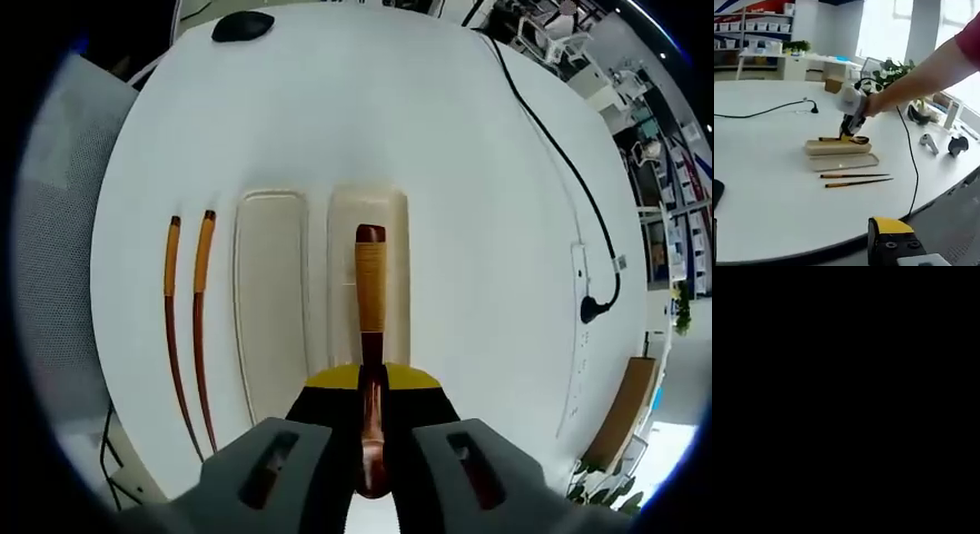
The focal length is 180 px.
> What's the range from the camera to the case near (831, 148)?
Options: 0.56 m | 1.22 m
0.56 m
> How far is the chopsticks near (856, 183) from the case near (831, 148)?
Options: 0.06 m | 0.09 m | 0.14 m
0.14 m
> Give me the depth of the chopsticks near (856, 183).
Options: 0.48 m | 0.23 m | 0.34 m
0.48 m
